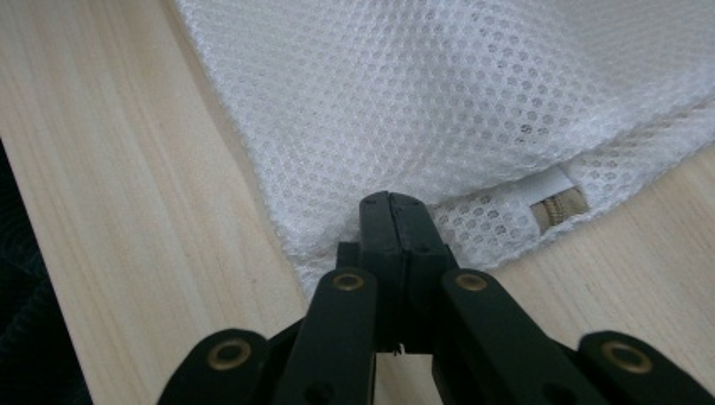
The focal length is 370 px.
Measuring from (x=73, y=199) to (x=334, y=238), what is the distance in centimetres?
9.5

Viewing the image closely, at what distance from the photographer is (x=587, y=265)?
0.353ft

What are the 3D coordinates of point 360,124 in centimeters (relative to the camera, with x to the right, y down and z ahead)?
(0.1, -2.5, 11.6)

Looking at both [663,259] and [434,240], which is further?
[663,259]

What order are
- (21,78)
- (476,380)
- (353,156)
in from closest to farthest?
(476,380) → (353,156) → (21,78)

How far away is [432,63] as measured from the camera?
0.114 m

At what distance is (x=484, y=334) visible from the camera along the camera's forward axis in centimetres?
5.2

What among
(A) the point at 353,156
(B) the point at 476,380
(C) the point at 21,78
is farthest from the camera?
(C) the point at 21,78

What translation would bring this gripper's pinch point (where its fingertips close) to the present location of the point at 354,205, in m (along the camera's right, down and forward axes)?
(-0.009, -0.006, -0.011)

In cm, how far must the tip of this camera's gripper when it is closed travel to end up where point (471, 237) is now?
2.6

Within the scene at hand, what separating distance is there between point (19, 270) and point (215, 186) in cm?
7.2

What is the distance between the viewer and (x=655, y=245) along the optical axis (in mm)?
107

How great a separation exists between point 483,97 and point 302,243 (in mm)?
67

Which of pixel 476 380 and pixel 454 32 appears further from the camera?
pixel 454 32

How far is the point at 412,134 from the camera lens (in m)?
0.106

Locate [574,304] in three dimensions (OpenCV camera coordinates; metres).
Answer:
(0.063, 0.030, 0.106)

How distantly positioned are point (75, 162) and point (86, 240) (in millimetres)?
29

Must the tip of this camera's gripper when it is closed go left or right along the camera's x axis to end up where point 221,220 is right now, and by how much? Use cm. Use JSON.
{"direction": "left", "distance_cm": 5.3}

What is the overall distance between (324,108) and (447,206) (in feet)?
0.173

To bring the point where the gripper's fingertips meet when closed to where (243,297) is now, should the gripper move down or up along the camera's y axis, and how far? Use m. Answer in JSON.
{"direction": "down", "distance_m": 0.023}

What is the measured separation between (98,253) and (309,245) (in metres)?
0.075

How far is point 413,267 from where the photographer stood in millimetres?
67

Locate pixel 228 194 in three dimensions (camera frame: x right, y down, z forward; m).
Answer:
(-0.042, -0.002, 0.121)

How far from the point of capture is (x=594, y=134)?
0.344ft

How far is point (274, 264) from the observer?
0.115 m

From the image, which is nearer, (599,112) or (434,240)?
(434,240)

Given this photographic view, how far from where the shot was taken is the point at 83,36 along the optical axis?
0.455ft
